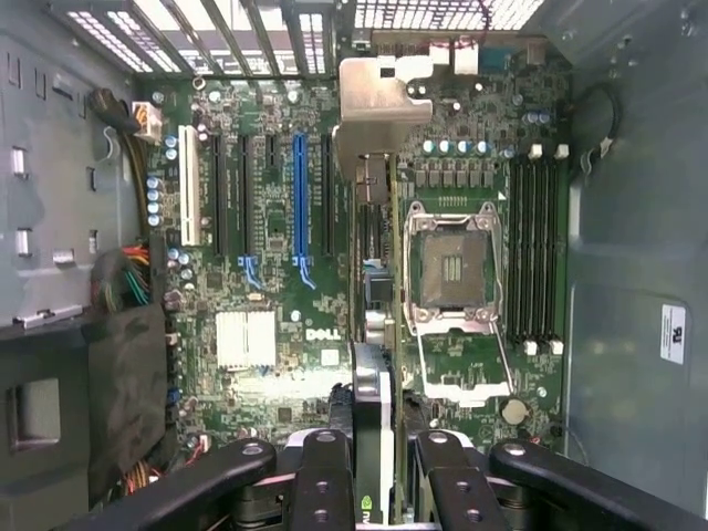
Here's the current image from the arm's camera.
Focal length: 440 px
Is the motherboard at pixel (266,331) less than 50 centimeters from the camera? yep
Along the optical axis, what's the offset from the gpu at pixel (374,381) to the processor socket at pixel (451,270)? 20 centimeters
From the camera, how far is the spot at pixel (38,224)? 22 centimeters
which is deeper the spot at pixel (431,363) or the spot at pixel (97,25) the spot at pixel (431,363)
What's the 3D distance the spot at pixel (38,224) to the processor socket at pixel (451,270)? 26 centimeters
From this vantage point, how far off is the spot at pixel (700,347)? 21 centimeters
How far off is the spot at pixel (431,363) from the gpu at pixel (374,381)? 22 centimeters
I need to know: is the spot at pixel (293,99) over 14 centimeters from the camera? yep
